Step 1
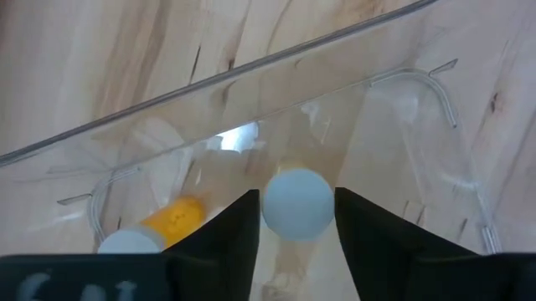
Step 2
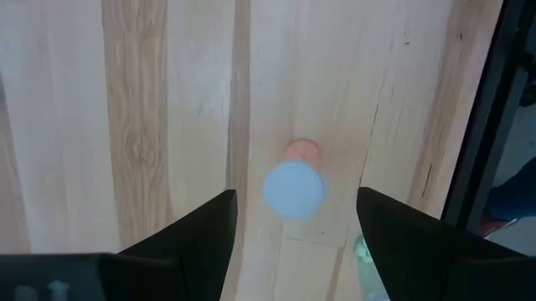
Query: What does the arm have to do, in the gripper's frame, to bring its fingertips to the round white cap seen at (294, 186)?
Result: 0.000 meters to the left, 0.003 meters up and 0.007 meters forward
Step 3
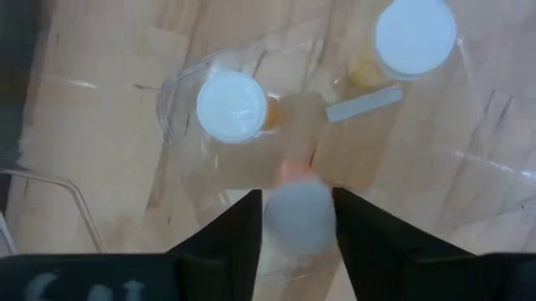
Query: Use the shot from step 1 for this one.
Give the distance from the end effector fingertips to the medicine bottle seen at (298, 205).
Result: 0.010 meters
